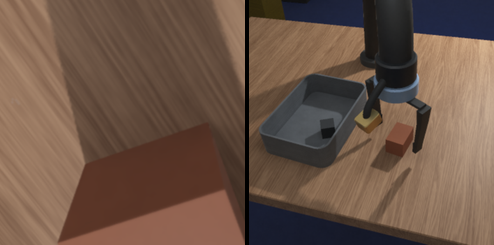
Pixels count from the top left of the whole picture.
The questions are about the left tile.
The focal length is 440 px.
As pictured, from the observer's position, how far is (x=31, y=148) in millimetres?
135

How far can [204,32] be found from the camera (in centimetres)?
11.7

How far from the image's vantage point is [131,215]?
0.099 meters

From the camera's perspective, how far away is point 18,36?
0.400 ft

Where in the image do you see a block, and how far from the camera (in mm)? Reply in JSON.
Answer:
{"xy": [162, 227], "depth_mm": 98}

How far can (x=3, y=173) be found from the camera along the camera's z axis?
0.455ft

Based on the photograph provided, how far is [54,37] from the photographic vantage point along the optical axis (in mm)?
121

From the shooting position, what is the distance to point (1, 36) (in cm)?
12.2

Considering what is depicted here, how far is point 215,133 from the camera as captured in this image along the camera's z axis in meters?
0.128
